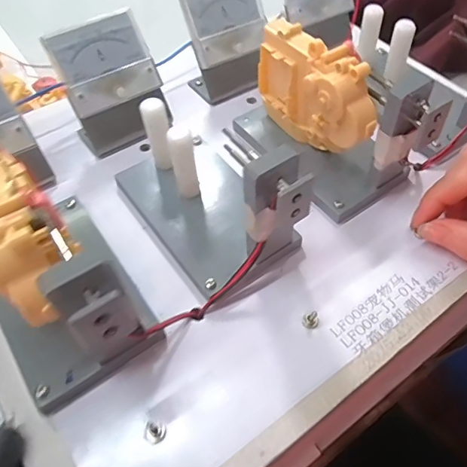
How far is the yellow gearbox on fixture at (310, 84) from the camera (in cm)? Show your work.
Edges: (299, 23), (299, 141)
Physical size ~ 7.8 cm
Size in pixels = 141 - 23 = 118 px
Focal length ~ 440 px
Depth = focal length * physical size / size in pixels = 440 * 7.8 / 118 = 29.1 cm
